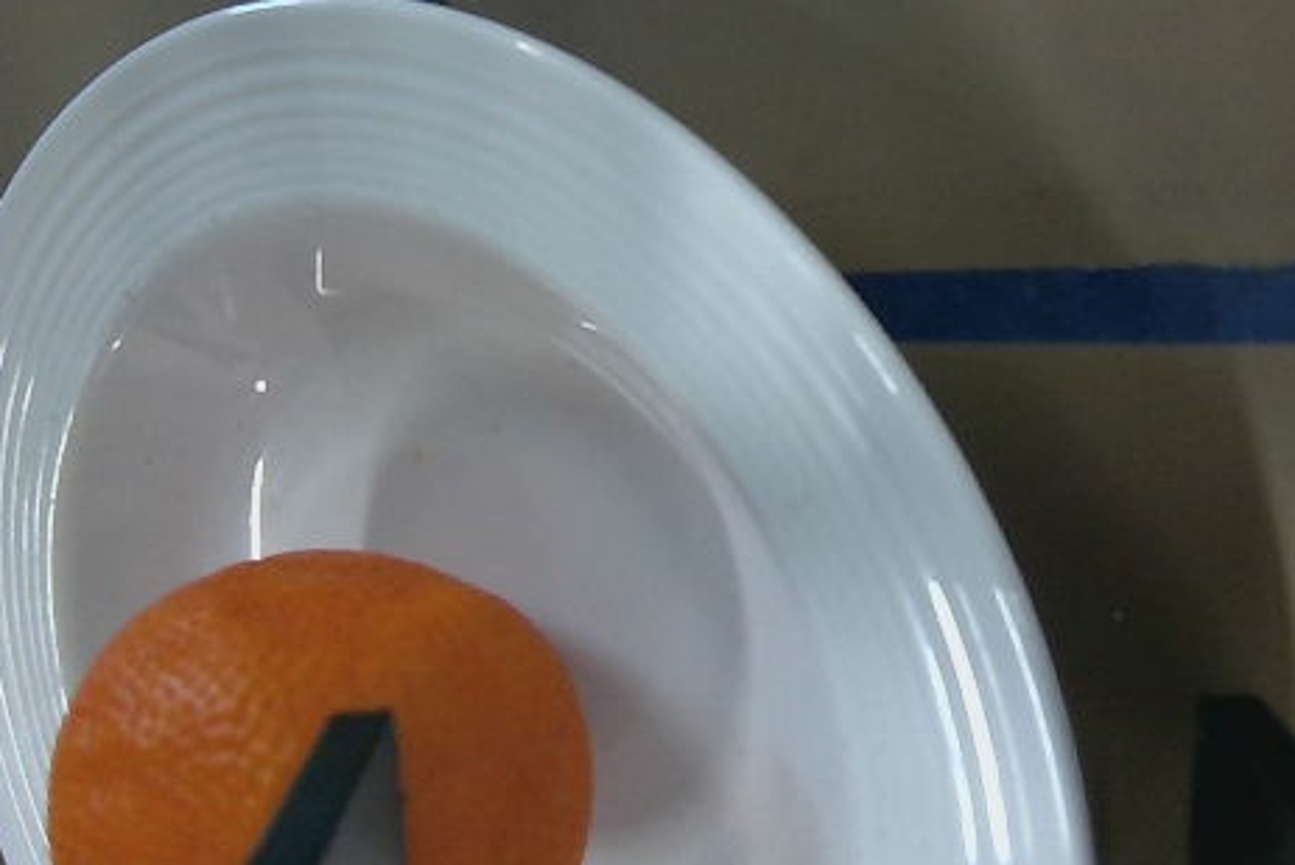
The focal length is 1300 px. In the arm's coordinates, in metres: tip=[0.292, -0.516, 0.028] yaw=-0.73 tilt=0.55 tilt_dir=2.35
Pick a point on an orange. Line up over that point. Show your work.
Orange: at (197, 712)
Spot straight below the gripper: (810, 712)
Gap right in the picture ≈ -0.068 m
Gap up in the picture ≈ 0.001 m
Picture right, in the arm's axes = (cos(yaw), sin(yaw)) = (cos(-0.73), sin(-0.73)) = (0.745, -0.667)
Picture up, in the arm's axes = (-sin(yaw), cos(yaw)) = (0.667, 0.745)
Move = gap right × picture right + gap up × picture up = -0.068 × (0.745, -0.667) + 0.001 × (0.667, 0.745) = (-0.050, 0.046) m
Target = tip + move = (0.292, -0.516) + (-0.050, 0.046) = (0.242, -0.470) m
Distance to move = √((-0.050)² + 0.046²) = 0.068 m
Lined up before moving (within 0.02 m)? 0.068 ≥ 0.02, so no
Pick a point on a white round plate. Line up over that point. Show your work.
White round plate: at (353, 275)
Spot straight below the gripper: (810, 712)
Gap right in the picture ≈ -0.080 m
Gap up in the picture ≈ 0.053 m
Picture right, in the arm's axes = (cos(yaw), sin(yaw)) = (cos(-0.73), sin(-0.73)) = (0.745, -0.667)
Picture up, in the arm's axes = (-sin(yaw), cos(yaw)) = (0.667, 0.745)
Move = gap right × picture right + gap up × picture up = -0.080 × (0.745, -0.667) + 0.053 × (0.667, 0.745) = (-0.024, 0.093) m
Target = tip + move = (0.292, -0.516) + (-0.024, 0.093) = (0.268, -0.423) m
Distance to move = √((-0.024)² + 0.093²) = 0.096 m
Lined up before moving (within 0.02 m)? 0.096 ≥ 0.02, so no
